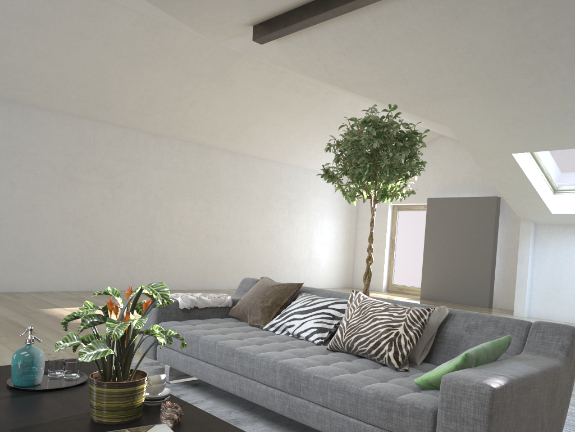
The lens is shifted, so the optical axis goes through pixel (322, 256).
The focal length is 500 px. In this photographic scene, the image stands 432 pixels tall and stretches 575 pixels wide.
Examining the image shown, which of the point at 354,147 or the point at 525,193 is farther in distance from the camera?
the point at 525,193

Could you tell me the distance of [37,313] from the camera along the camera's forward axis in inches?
223

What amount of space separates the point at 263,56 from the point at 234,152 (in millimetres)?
3415

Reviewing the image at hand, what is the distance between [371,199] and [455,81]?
123 inches

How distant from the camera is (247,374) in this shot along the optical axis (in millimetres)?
2609

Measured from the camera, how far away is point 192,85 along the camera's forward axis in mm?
7688

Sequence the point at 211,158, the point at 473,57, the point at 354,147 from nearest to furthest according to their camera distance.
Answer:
the point at 354,147, the point at 473,57, the point at 211,158

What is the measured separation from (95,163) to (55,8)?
2749mm

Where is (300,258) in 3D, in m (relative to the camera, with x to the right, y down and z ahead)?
(-0.51, 0.02, 11.53)

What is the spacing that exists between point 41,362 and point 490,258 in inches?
361

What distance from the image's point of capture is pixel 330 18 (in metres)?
5.45

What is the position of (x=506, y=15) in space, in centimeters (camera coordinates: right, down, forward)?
(180, -236, 487)

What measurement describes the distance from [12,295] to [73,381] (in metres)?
5.90

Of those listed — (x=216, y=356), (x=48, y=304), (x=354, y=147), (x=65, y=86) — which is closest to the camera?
(x=216, y=356)

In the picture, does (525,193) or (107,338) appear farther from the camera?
(525,193)

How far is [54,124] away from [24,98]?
1.78 feet

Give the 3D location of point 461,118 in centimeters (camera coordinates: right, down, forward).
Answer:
(186, -186, 667)

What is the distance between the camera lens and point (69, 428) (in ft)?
5.31

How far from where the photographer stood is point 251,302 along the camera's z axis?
11.4 feet

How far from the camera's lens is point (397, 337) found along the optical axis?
8.05ft

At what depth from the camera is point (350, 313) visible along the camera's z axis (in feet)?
8.91

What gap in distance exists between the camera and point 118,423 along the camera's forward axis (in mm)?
1681

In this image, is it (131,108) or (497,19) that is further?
(131,108)
